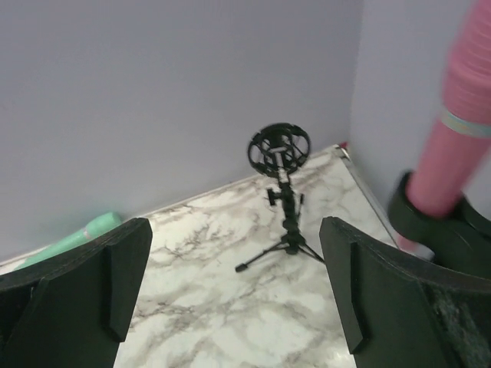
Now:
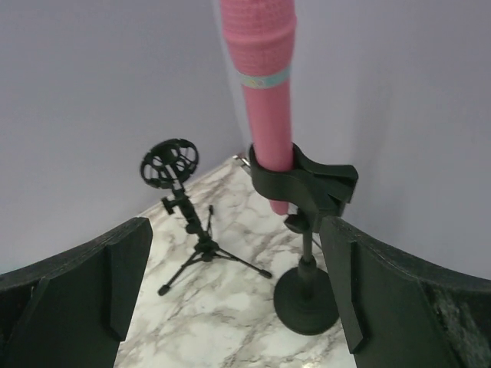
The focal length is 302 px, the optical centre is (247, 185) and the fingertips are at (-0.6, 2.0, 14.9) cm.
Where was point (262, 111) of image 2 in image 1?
[454, 158]
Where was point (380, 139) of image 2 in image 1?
out of view
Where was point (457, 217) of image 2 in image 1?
out of view
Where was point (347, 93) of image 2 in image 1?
out of view
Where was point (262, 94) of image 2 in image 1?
[469, 143]
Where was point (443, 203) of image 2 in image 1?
out of view
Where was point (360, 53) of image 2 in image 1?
out of view
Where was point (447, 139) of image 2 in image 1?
out of view
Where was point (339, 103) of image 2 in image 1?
out of view
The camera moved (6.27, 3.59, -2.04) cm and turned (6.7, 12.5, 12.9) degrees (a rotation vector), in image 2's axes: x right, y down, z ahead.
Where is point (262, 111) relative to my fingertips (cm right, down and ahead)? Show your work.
Same point in image 1: (454, 158)
Lens distortion: small
With the camera's turn undone = (454, 158) rotated by (-6.7, -12.5, -12.9) degrees = (362, 161)
Parallax in x = 362 - 262 = 100 px
Pixels from centre = 362 - 247 = 115 px
Depth = (focal length * move right - pixels from centre * move ahead) / parallax = (302 * 6.27 - 115 * (-2.04)) / 100 = (1893.54 - (-234.6)) / 100 = 2128.14 / 100 = 21.3 cm
Right of the camera = (x - centre x) * depth / focal length = (262 - 247) * 21.3 / 302 = 1.1 cm
Down from the camera = (y - centre y) * depth / focal length = (111 - 185) * 21.3 / 302 = -5.2 cm
From the fingertips = (right, down, depth) - fingertips = (1.1, -5.2, 21.3) - (-0.6, 2.0, 14.9) = (1.7, -7.2, 6.4) cm
Would closing now pinch that exact spot? no
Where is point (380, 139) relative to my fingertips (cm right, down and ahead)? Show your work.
Same point in image 1: out of view, so can't triangulate
Estimated depth: about 33.2 cm
Right of the camera: about 14.8 cm
Down from the camera: about -5.2 cm
From the fingertips = (right, down, depth) - fingertips = (14.8, -5.2, 33.2) - (-0.6, 2.0, 14.9) = (15.4, -7.2, 18.3) cm
Would closing now pinch that exact spot? no
